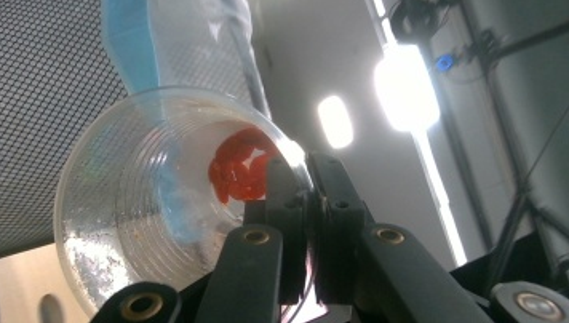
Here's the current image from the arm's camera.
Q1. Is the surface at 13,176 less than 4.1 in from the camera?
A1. No.

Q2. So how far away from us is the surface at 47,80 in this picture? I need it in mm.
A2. 183 mm.

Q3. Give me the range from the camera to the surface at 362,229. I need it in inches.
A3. 2.9 in.

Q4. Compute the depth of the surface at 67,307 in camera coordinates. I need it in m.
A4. 0.400 m.

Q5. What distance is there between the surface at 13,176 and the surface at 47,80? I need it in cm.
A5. 6.1 cm.

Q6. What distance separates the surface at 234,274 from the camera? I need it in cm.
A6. 6.0 cm.

